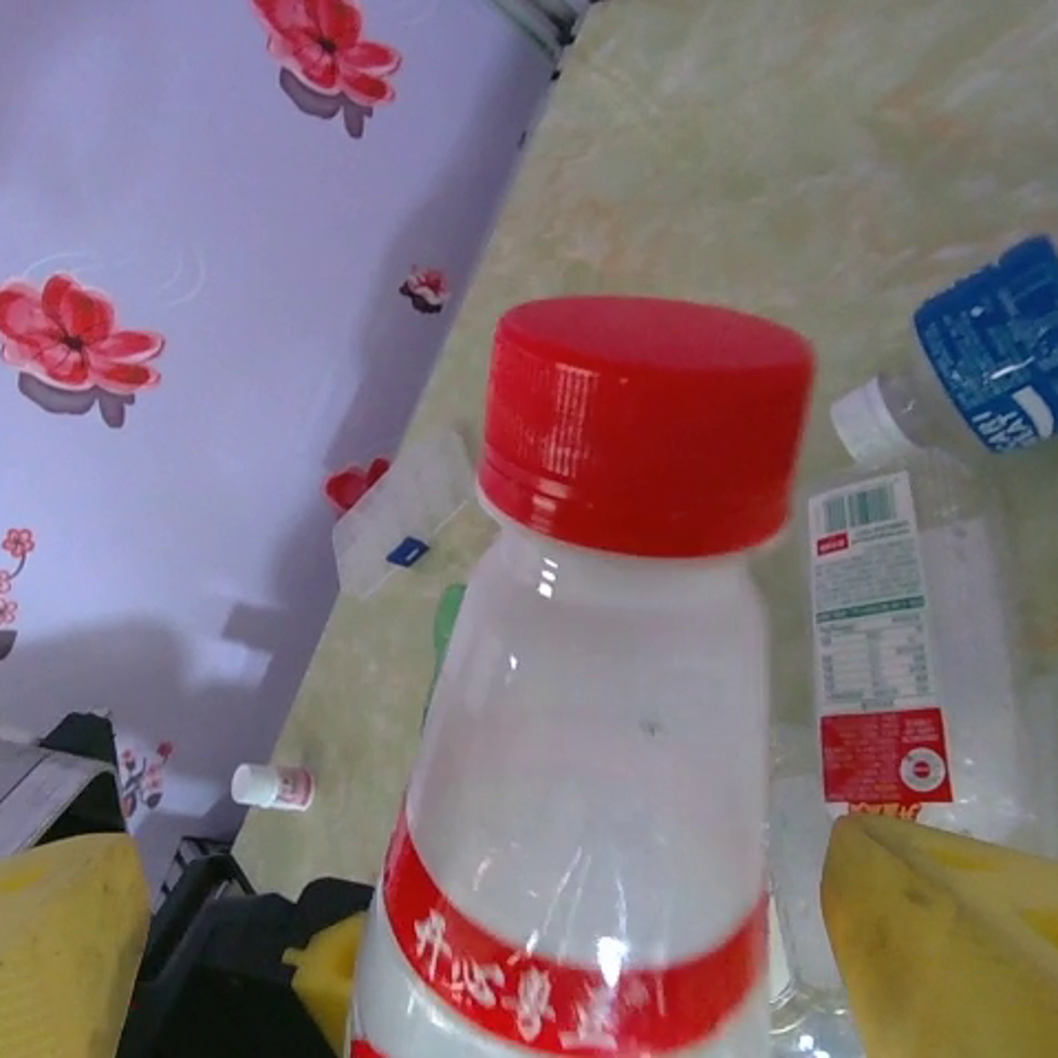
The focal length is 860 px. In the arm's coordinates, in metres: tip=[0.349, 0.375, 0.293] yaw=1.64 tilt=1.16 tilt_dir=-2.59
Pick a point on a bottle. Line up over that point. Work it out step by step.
Bottle: pixel (1045, 340)
Where the gripper would land: (482, 866)
Offset right in the image: about 0.046 m
Offset up in the image: about 0.169 m
Image right, in the arm's axes = (cos(yaw), sin(yaw)) = (cos(1.64), sin(1.64)) = (-0.069, 0.998)
Image up, in the arm's axes = (-sin(yaw), cos(yaw)) = (-0.998, -0.069)
Move = offset right * image right + offset up * image up = 0.046 * (-0.069, 0.998) + 0.169 * (-0.998, -0.069) = (-0.172, 0.034) m
New position = tip + move = (0.349, 0.375) + (-0.172, 0.034) = (0.177, 0.409) m
Length of the move = sqrt((-0.172)^2 + 0.034^2) = 0.175 m
Lined up to begin with (within 0.02 m)? 0.175 >= 0.02, so no
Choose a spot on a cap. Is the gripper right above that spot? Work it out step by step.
Cap: pixel (865, 424)
Where the gripper would land: (482, 866)
Offset right in the image: about -0.019 m, after correcting for the viewing angle (in raw pixels, the point is right of the landing spot)
Offset up in the image: about 0.178 m
Image right, in the arm's axes = (cos(yaw), sin(yaw)) = (cos(1.64), sin(1.64)) = (-0.069, 0.998)
Image up, in the arm's axes = (-sin(yaw), cos(yaw)) = (-0.998, -0.069)
Move = offset right * image right + offset up * image up = -0.019 * (-0.069, 0.998) + 0.178 * (-0.998, -0.069) = (-0.176, -0.031) m
New position = tip + move = (0.349, 0.375) + (-0.176, -0.031) = (0.173, 0.344) m
Length of the move = sqrt((-0.176)^2 + (-0.031)^2) = 0.179 m
Lined up (within 0.02 m)? 0.179 >= 0.02, so no
